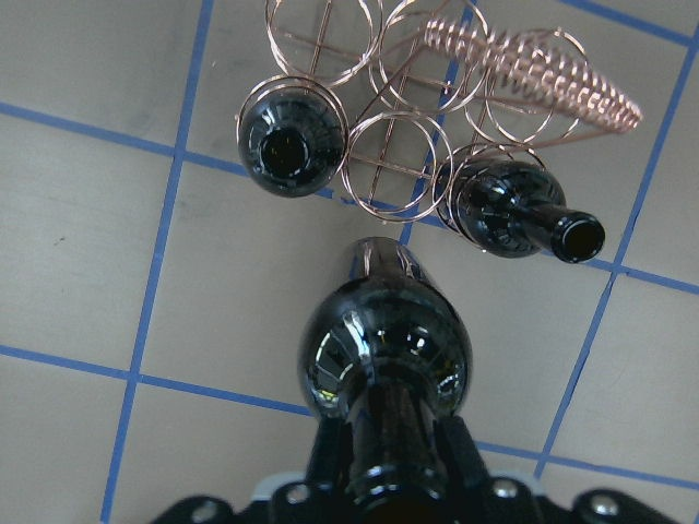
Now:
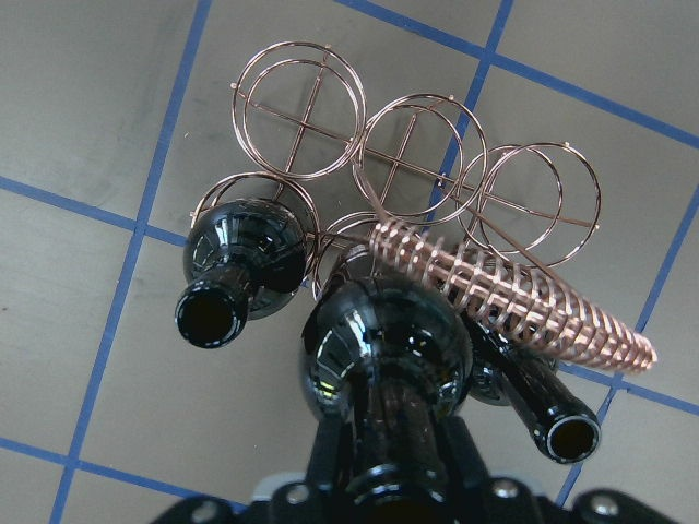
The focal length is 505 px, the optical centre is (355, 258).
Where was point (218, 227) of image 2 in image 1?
[265, 115]
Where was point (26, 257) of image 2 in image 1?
[78, 188]
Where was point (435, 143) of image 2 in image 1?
[439, 55]
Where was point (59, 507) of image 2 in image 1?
[125, 419]
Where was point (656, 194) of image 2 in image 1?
[642, 88]
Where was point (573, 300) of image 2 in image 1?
[580, 63]
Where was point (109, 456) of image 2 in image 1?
[167, 368]
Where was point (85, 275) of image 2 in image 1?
[133, 202]
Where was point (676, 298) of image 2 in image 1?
[666, 184]
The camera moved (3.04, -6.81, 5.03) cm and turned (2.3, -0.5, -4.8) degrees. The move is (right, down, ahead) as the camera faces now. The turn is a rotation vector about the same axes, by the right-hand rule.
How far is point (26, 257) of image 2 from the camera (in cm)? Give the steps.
In image 1: (78, 188)
Lens distortion: small
Corrected for the turn = (78, 188) rotated by (-2.3, 0.5, 4.8) degrees = (91, 186)
Parallax in y = 186 - 257 = -71 px
Pixels from centre = 186 - 258 = -72 px
Depth = (focal length * move down - pixels from centre * move ahead) / parallax = (505 * (-6.81) - (-72) * 5.03) / (-71) = (-3439.05 - (-362.16)) / (-71) = -3076.89 / (-71) = 43.3 cm
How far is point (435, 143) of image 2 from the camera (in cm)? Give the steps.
In image 1: (439, 55)
Lens distortion: small
Corrected for the turn = (439, 55) rotated by (-2.3, 0.5, 4.8) degrees = (458, 86)
Parallax in y = 86 - 143 = -57 px
Pixels from centre = 86 - 258 = -172 px
Depth = (focal length * move down - pixels from centre * move ahead) / parallax = (505 * (-6.81) - (-172) * 5.03) / (-57) = (-3439.05 - (-865.16)) / (-57) = -2573.89 / (-57) = 45.2 cm
